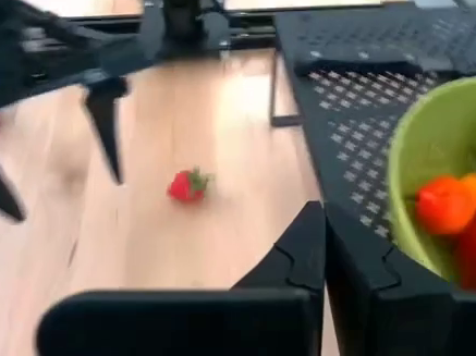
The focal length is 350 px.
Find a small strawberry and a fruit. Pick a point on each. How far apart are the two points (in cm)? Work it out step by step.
Small strawberry: pixel (190, 183), depth ≈ 37.9 cm
Fruit: pixel (447, 203), depth ≈ 17.8 cm
Gap in the image plane ≈ 18.7 cm
Depth gap = 37.9 − 17.8 = 20.1 cm
Straight-line distance = √(gap in the image plane² + depth gap²) = √(18.7² + 20.1²) = 27.5 cm
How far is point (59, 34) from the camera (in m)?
0.458
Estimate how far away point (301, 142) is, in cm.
44.0
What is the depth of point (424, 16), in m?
0.347
